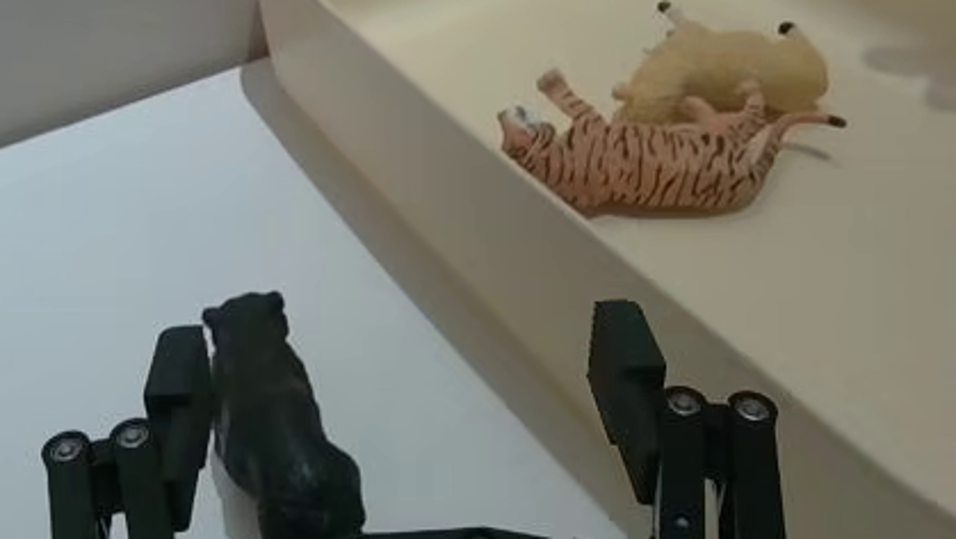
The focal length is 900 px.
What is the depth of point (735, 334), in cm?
26.7
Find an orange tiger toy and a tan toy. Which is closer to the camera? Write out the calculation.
Orange tiger toy: at (706, 163), depth ≈ 29.3 cm
Tan toy: at (706, 65), depth ≈ 32.9 cm
Comparison: 29.3 < 32.9
Closer to the camera: orange tiger toy
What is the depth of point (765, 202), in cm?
31.1
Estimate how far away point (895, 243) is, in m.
0.298
